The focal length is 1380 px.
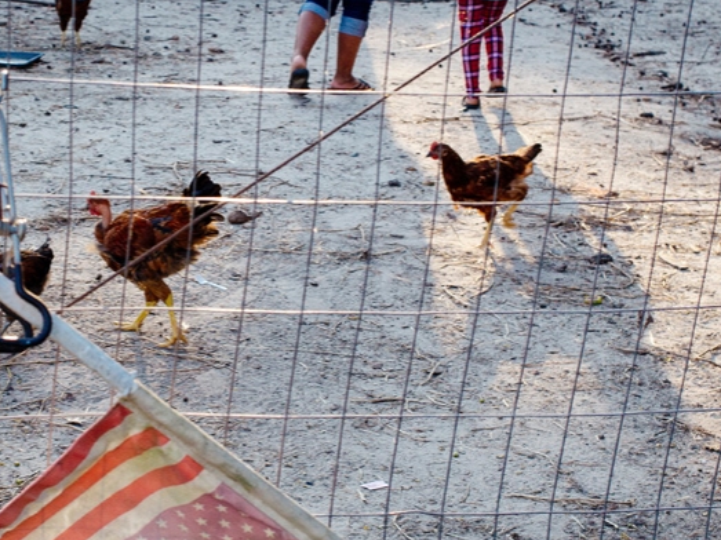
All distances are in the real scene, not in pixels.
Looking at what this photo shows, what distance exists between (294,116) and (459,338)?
3225 mm

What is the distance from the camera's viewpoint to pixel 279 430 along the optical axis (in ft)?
15.0

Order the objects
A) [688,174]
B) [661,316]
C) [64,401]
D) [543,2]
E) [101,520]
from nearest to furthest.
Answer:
[101,520]
[64,401]
[661,316]
[688,174]
[543,2]

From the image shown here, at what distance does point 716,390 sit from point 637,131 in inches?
142

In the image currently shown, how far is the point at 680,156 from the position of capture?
26.3 feet

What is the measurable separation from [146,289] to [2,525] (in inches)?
114

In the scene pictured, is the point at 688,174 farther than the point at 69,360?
Yes

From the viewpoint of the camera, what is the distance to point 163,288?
16.4ft

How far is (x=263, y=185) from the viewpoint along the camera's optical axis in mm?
7051

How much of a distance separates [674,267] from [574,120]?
2543mm

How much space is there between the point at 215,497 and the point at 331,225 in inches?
171

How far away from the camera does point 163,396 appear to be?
4.75 metres

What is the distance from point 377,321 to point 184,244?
3.05ft

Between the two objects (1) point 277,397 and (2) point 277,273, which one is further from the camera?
(2) point 277,273

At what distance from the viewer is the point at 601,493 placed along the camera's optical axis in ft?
14.1

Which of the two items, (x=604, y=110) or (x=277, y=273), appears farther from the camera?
(x=604, y=110)

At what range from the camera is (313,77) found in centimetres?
933

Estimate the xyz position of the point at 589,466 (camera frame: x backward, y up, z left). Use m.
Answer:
(-4.47, -0.61, -0.71)

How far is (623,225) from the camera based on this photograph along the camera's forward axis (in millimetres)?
6767

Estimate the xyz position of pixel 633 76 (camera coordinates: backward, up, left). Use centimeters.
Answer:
(-1010, 138, -192)

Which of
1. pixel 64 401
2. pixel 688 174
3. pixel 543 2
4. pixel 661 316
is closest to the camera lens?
pixel 64 401

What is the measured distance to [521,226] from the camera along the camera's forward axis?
6674 mm

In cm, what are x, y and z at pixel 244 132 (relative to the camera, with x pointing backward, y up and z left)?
(-794, 79, 67)
